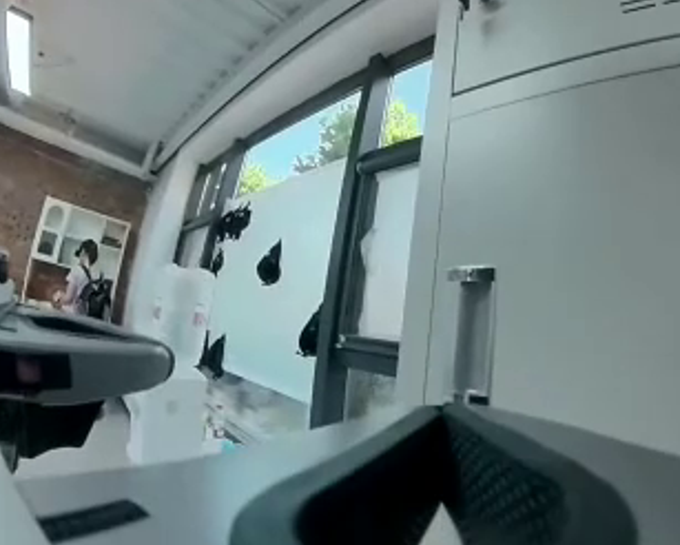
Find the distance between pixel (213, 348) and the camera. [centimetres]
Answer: 248.8 cm, roughly.
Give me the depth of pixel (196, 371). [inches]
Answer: It's about 62.7 in away.
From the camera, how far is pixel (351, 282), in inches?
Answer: Maybe 55.9 in.
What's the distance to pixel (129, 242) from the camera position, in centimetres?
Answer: Pixel (129, 242) sits about 403.4 cm away.
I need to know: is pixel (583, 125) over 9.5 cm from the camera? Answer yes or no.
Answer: yes
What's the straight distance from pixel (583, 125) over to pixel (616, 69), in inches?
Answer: Straight line: 2.3 in.
